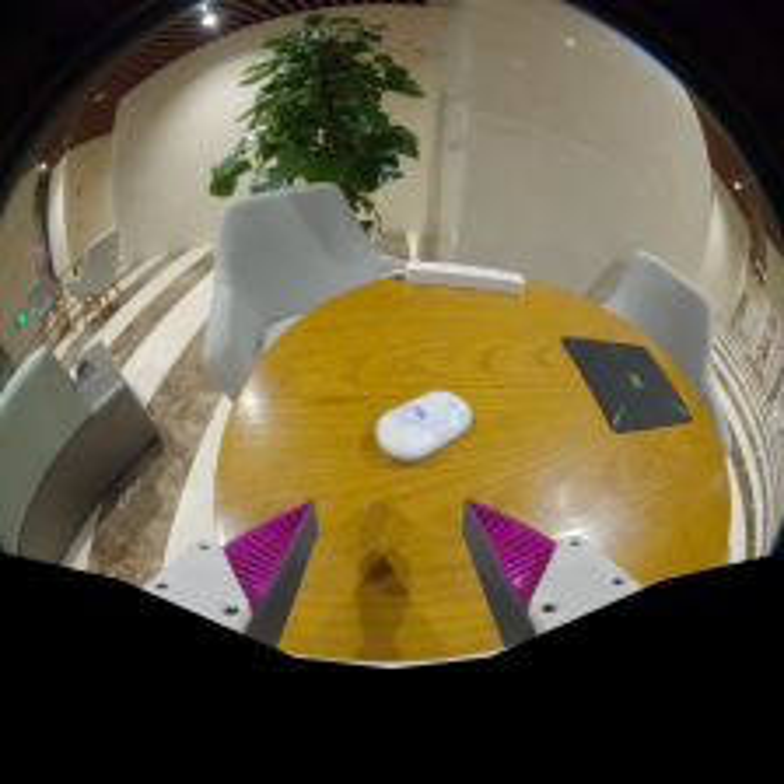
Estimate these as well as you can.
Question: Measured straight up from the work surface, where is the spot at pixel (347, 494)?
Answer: It's 0.0 inches up.

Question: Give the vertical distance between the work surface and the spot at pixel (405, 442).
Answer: Its height is 0.8 inches.

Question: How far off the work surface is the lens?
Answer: The camera is at 9.9 inches.

